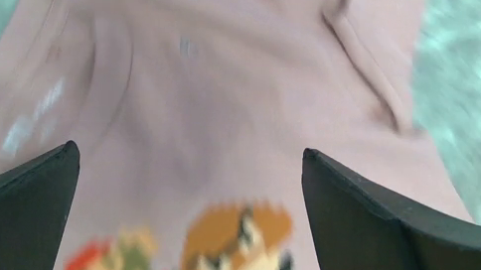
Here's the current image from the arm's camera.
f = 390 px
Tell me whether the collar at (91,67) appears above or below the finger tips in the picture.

Above

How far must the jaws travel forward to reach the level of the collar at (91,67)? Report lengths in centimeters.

9.4 cm

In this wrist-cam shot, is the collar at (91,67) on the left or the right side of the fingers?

Left

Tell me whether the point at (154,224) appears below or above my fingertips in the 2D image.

Below

